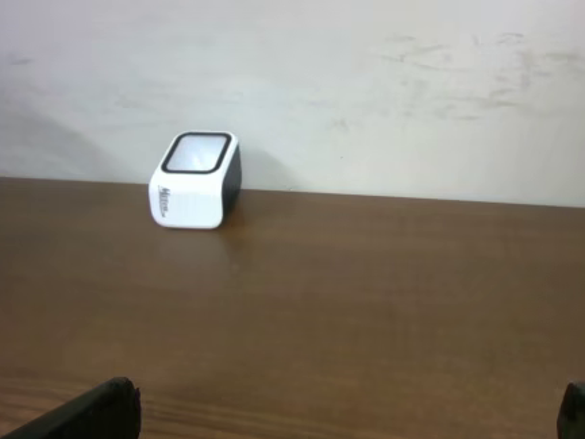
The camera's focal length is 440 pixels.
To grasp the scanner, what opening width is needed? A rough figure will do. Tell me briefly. Looks like 11 centimeters.
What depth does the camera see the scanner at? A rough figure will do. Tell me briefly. Depth: 52 centimeters.
